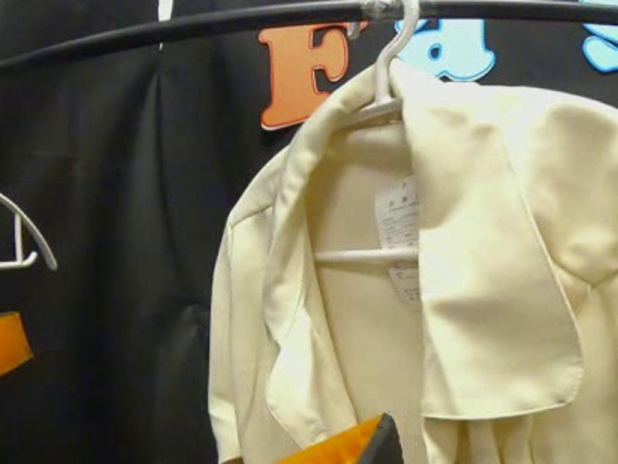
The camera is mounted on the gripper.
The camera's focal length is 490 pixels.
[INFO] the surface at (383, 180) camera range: 12.1 inches.
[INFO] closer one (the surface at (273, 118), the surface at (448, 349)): The surface at (448, 349).
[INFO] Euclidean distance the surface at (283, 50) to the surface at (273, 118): 8.3 inches.
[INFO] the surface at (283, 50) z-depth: 46.1 inches.
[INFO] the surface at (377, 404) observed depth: 12.2 inches.
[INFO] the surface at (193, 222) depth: 49.6 inches.
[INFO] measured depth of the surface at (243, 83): 48.3 inches.
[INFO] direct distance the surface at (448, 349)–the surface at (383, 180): 5.6 inches.
